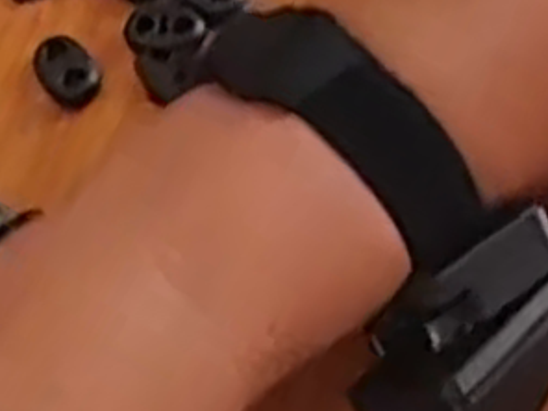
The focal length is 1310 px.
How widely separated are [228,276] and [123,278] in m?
0.019

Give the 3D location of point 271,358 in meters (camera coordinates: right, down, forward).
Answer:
(0.000, 0.029, 0.247)

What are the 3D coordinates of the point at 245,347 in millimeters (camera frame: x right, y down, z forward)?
(-5, 26, 245)

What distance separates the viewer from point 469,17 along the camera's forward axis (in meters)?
0.261

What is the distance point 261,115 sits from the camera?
0.257 metres

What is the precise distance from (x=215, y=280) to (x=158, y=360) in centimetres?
1.8

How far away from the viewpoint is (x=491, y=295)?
0.264m

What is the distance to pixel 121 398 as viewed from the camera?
23.9cm

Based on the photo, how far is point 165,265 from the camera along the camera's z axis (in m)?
0.245

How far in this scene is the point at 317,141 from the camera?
0.832 feet

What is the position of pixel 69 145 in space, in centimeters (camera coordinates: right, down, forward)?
(-5.4, -1.6, 35.2)

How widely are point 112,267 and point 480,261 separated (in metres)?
0.075

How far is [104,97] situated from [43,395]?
135 mm

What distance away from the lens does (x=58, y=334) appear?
0.240m

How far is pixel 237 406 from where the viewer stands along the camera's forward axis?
245mm

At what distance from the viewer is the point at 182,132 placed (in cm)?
25.7
